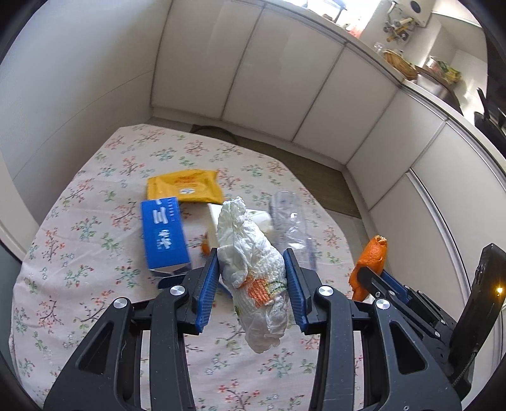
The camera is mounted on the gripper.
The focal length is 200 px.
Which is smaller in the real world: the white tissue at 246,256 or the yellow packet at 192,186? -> white tissue
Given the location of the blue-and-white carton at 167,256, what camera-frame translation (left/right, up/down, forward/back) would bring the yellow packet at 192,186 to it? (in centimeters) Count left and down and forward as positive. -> (0.0, 9.6, -10.6)
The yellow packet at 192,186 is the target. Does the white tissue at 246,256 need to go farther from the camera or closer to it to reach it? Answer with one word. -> farther
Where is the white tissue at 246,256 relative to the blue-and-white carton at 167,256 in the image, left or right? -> right
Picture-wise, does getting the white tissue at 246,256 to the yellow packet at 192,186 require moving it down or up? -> up
